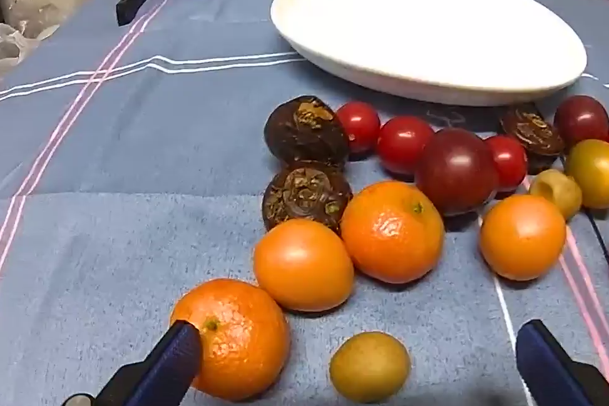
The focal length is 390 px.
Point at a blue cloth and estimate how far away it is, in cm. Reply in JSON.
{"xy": [79, 205], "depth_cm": 18.1}
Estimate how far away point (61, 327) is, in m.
0.138
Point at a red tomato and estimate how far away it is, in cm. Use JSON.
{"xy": [402, 137], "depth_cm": 18.8}
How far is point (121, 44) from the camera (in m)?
0.302
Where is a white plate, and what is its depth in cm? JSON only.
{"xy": [420, 33], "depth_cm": 29.8}
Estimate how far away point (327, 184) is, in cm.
17.1
